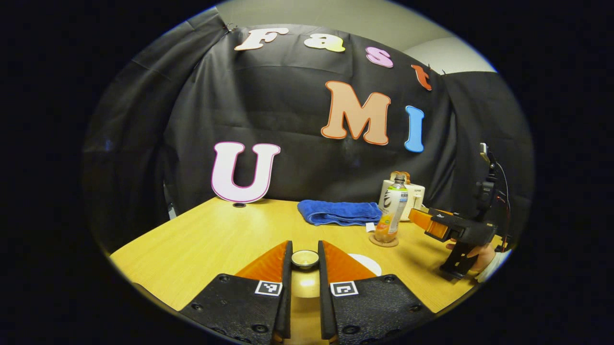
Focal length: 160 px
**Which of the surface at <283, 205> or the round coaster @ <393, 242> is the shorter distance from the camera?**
round coaster @ <393, 242>

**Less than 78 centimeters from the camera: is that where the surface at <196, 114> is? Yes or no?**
yes

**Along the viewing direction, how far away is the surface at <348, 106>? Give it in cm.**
62

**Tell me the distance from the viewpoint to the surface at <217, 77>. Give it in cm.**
52

